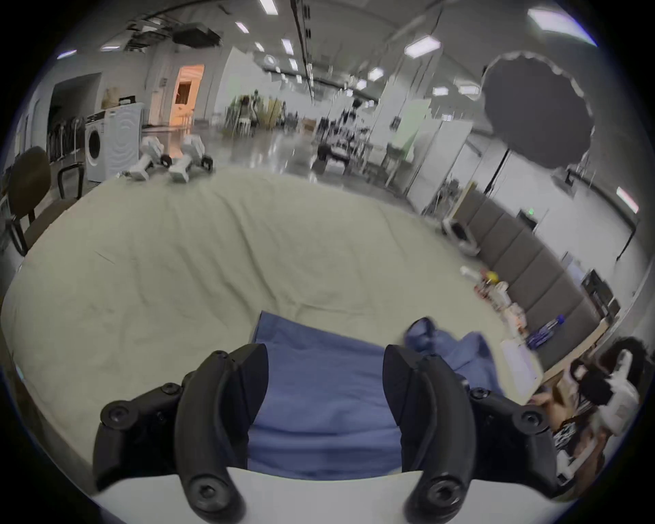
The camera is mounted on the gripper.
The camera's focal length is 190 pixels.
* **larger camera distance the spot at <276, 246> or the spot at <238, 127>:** the spot at <238, 127>
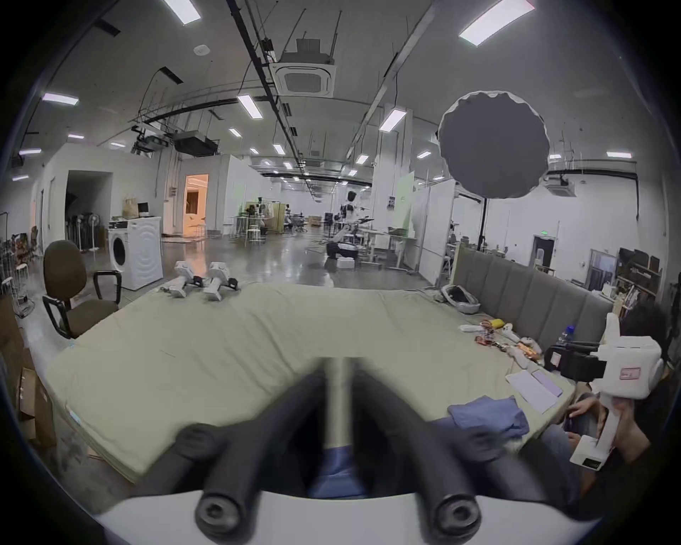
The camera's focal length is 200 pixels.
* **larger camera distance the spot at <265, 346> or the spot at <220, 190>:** the spot at <220, 190>
